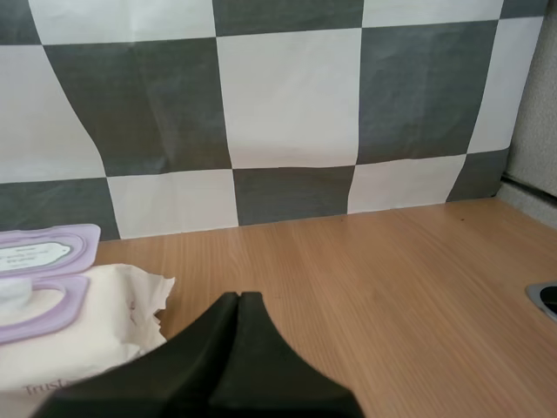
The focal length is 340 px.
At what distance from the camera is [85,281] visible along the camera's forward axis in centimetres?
24.9

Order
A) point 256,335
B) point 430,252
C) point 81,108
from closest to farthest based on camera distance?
point 256,335, point 81,108, point 430,252

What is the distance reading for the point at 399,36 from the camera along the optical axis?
37.1cm

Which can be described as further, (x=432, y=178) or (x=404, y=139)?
(x=432, y=178)

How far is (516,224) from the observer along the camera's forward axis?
454mm

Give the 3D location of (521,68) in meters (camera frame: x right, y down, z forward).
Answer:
(0.297, -0.178, 0.412)

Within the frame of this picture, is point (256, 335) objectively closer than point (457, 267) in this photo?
Yes

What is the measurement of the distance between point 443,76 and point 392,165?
119 millimetres

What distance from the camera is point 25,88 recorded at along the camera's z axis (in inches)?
13.13

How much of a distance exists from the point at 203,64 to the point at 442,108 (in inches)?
11.37

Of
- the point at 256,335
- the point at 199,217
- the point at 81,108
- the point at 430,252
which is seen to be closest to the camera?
the point at 256,335

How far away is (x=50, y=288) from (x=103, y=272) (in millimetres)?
36

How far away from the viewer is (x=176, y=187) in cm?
42.8

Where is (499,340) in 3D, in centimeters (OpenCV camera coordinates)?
(18.9, 11.0, 28.7)

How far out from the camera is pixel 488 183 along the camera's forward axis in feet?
1.63

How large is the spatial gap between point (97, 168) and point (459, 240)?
1.496 feet

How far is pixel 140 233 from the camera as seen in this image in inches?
17.54

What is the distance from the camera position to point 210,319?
0.09 meters

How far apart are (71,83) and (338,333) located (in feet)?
1.15

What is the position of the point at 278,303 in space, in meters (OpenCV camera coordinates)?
(-0.002, 0.090, 0.332)

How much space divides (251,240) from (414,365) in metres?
0.24

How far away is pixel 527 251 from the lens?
40.0cm
